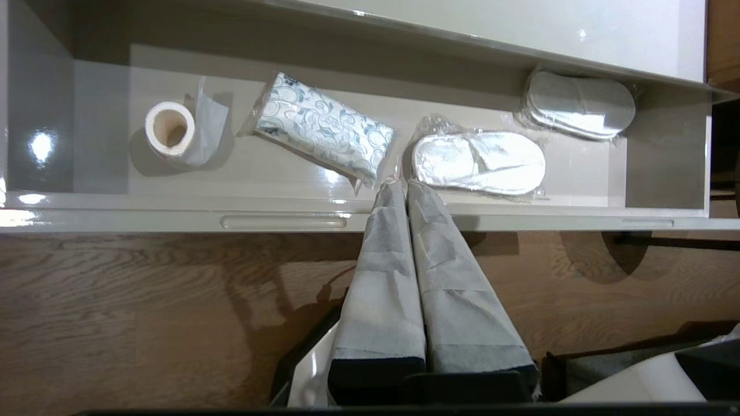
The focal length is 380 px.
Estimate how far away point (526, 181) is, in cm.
69.9
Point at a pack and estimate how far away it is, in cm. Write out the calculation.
Location: (324, 129)
Endpoints: (256, 101), (381, 161)
Size in the image = sqrt((381 - 256)**2 + (161 - 101)**2) = 139 px
Physical size ~ 20.3 cm
Depth = focal length * physical size / size in the image = 380 * 20.3 / 139 = 55.5 cm
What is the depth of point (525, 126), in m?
0.74
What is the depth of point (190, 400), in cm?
89.4
